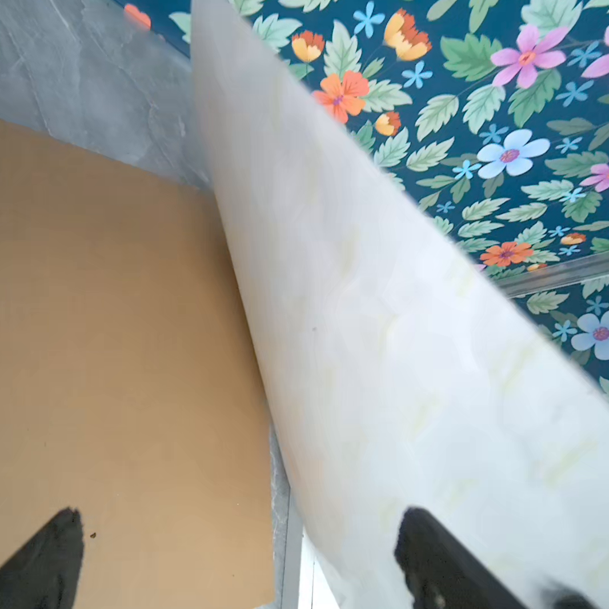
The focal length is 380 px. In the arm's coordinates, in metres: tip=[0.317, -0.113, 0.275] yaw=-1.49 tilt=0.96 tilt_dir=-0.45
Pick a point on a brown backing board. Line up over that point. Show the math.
Brown backing board: pixel (95, 396)
Going straight down, the gripper lands at: (43, 480)
Offset right in the picture: about 0.030 m
Offset up in the picture: about 0.061 m
Picture right, in the arm's axes = (cos(yaw), sin(yaw)) = (cos(-1.49), sin(-1.49)) = (0.081, -0.997)
Picture up, in the arm's axes = (-sin(yaw), cos(yaw)) = (0.997, 0.081)
Move = offset right * picture right + offset up * picture up = 0.030 * (0.081, -0.997) + 0.061 * (0.997, 0.081) = (0.063, -0.025) m
New position = tip + move = (0.317, -0.113) + (0.063, -0.025) = (0.380, -0.138) m
Distance to move = sqrt(0.063^2 + (-0.025)^2) = 0.068 m
Lined up before the move (within 0.02 m)? 0.068 >= 0.02, so no
